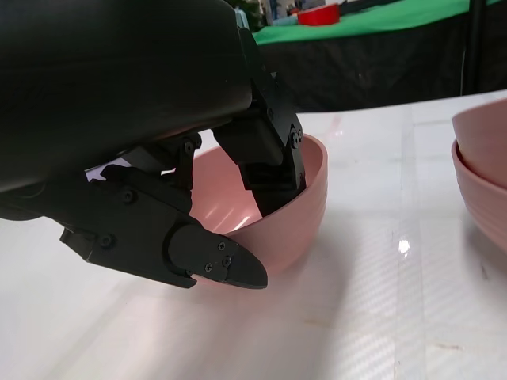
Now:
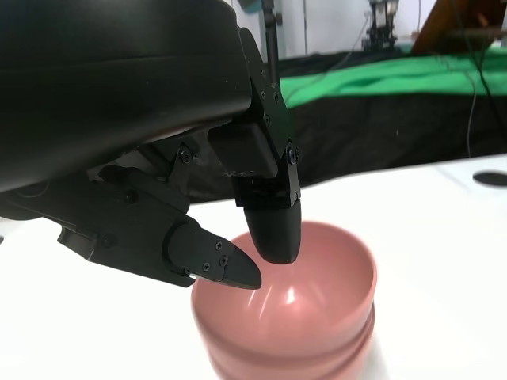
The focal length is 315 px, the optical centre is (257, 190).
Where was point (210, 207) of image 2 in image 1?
[389, 111]
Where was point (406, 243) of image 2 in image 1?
out of view
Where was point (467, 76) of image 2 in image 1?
out of view
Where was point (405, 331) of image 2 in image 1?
out of view
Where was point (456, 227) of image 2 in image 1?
out of view
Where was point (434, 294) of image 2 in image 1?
out of view
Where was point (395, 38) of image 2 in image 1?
out of view
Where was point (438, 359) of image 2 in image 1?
out of view
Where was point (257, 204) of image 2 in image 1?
moved
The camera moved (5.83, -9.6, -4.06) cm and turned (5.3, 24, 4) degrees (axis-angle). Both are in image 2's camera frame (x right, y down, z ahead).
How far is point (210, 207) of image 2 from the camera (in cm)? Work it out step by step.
Match in image 1: (389, 111)
Lens distortion: small
Without the rotation = (389, 111) rotated by (-5.3, -24, -4) degrees = (245, 143)
Shift in y = 143 - 207 = -64 px
Pixels from centre = 143 - 190 = -47 px
Depth = (focal length * move down - pixels from centre * move ahead) / shift = (315 * (-9.6) - (-47) * (-4.06)) / (-64) = (-3024 - 190.82) / (-64) = -3214.82 / (-64) = 50.2 cm
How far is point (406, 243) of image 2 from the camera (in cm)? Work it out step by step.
Match in image 1: out of view, so can't triangulate
Estimated depth ~ 36.2 cm
